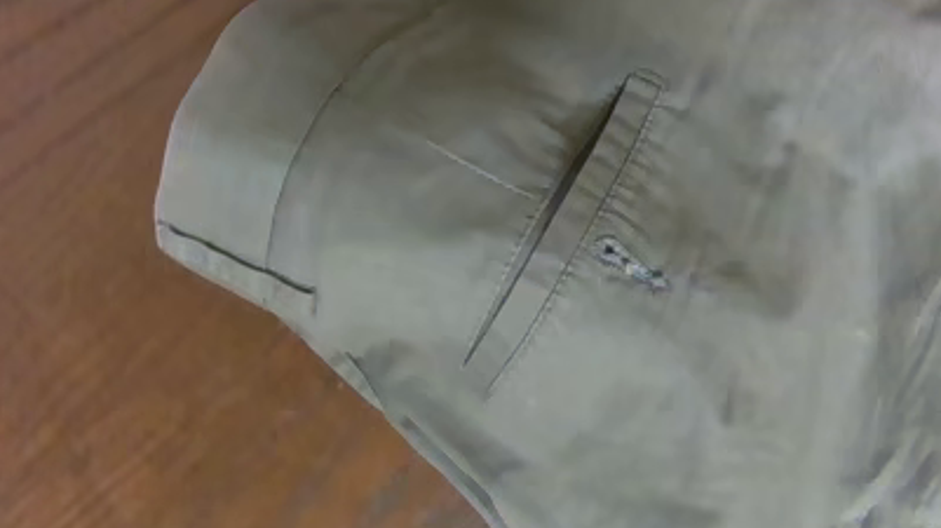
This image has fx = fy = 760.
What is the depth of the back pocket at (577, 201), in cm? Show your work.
Real size: about 10.7 cm
Endpoints: (475, 378), (651, 76)
Apparent size = sqrt((651 - 475)^2 + (378 - 76)^2) = 350 px
Depth = focal length * real size / apparent size = 760 * 10.7 / 350 = 23.2 cm
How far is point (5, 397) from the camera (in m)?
0.291
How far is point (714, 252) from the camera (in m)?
0.223
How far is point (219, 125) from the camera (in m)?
0.215
